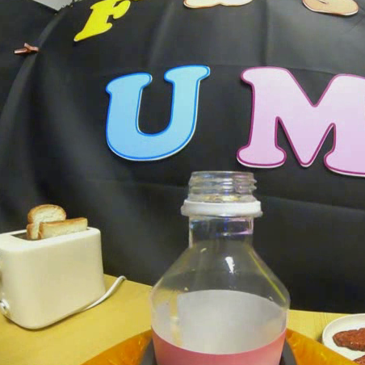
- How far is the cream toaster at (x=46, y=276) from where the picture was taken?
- 0.36 meters
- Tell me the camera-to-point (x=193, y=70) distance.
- 0.66 meters
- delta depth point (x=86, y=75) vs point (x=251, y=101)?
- 0.22 meters
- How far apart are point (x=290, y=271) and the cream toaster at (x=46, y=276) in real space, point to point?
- 0.50 meters
